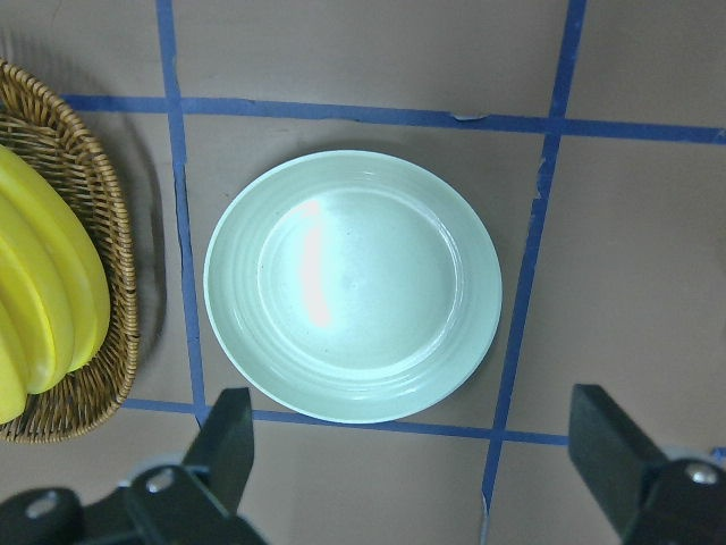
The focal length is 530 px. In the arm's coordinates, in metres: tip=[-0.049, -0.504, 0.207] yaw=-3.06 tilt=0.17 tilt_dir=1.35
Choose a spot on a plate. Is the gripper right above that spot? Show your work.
Plate: pixel (354, 277)
Going straight down, the gripper lands at: (411, 219)
Error right in the image ~ -0.039 m
Error up in the image ~ -0.042 m
Image right, in the arm's axes = (cos(yaw), sin(yaw)) = (cos(-3.06), sin(-3.06)) = (-0.997, -0.082)
Image up, in the arm's axes = (-sin(yaw), cos(yaw)) = (0.082, -0.997)
Move = error right * image right + error up * image up = -0.039 * (-0.997, -0.082) + (-0.042) * (0.082, -0.997) = (0.035, 0.045) m
Goal = tip + move = (-0.049, -0.504) + (0.035, 0.045) = (-0.014, -0.459) m
Distance to move = sqrt(0.035**2 + 0.045**2) = 0.057 m
Lined up (within 0.02 m)? 0.057 >= 0.02, so no
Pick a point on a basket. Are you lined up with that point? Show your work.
Basket: pixel (41, 130)
Going straight down, the gripper lands at: (411, 219)
Error right in the image ~ -0.235 m
Error up in the image ~ 0.060 m
Image right, in the arm's axes = (cos(yaw), sin(yaw)) = (cos(-3.06), sin(-3.06)) = (-0.997, -0.082)
Image up, in the arm's axes = (-sin(yaw), cos(yaw)) = (0.082, -0.997)
Move = error right * image right + error up * image up = -0.235 * (-0.997, -0.082) + 0.060 * (0.082, -0.997) = (0.239, -0.041) m
Goal = tip + move = (-0.049, -0.504) + (0.239, -0.041) = (0.190, -0.545) m
Distance to move = sqrt(0.239**2 + (-0.041)**2) = 0.242 m
Lined up (within 0.02 m)? 0.242 >= 0.02, so no
